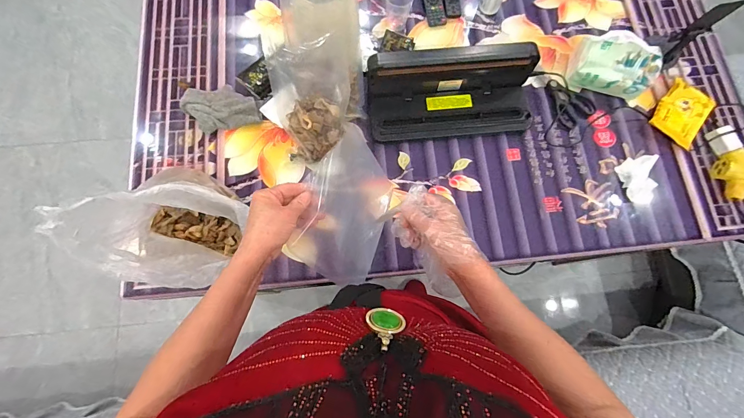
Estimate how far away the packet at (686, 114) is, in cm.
75.0
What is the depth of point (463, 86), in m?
0.675
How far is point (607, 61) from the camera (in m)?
0.696
